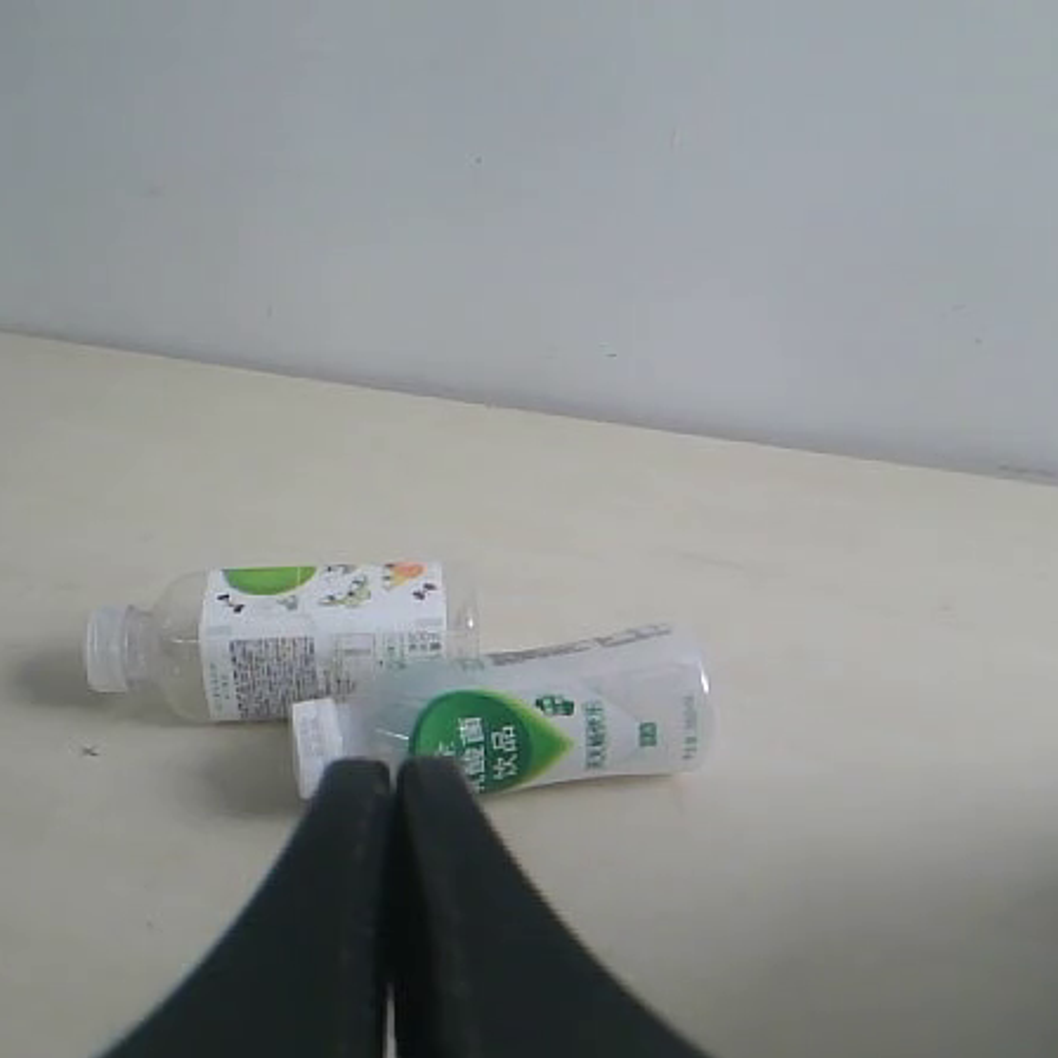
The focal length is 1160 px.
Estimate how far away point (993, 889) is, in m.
0.47
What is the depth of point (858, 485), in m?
0.72
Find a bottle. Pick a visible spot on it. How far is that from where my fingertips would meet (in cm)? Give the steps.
Where the fingertips would meet: pixel (401, 848), depth ≈ 12.0 cm
Bottle: pixel (239, 643), depth ≈ 52.4 cm
Ahead = object depth - fingertip depth = 52.4 - 12.0 = 40.4 cm
Right of the fingertips ≈ -6.8 cm
Down from the fingertips ≈ 2.1 cm
Distance = √(ahead² + right² + down²) = √(40.4² + (-6.8)² + 2.1²) = 41.0 cm
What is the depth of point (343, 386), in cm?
84.9
